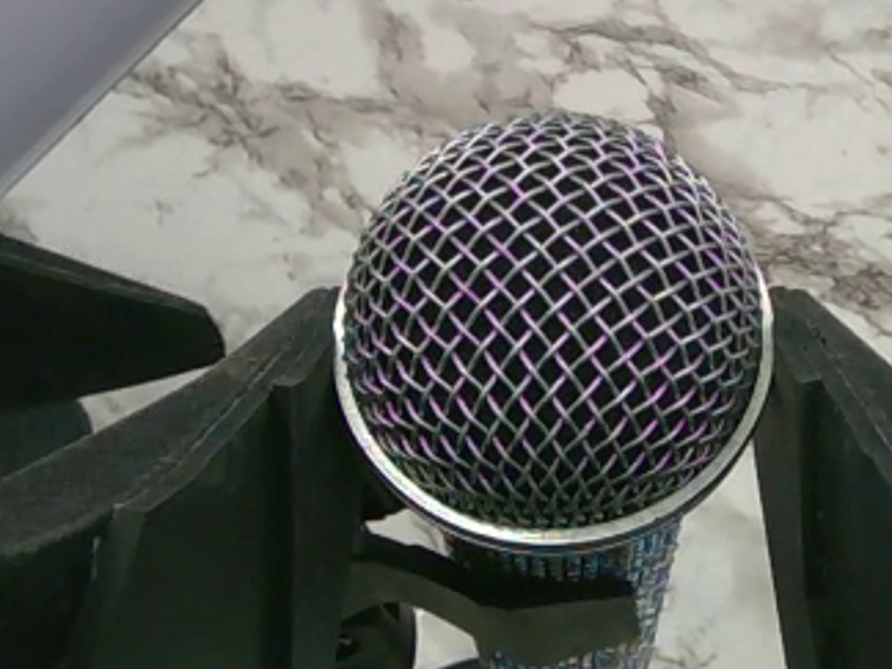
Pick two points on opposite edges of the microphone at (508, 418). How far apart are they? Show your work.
Physical size ≈ 4.3 cm
Endpoints: (333, 347), (703, 497)
Apparent size = √((703 − 333)² + (497 − 347)²) = 399 px
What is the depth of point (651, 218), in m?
0.11
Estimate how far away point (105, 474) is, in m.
0.08
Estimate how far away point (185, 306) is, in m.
0.20
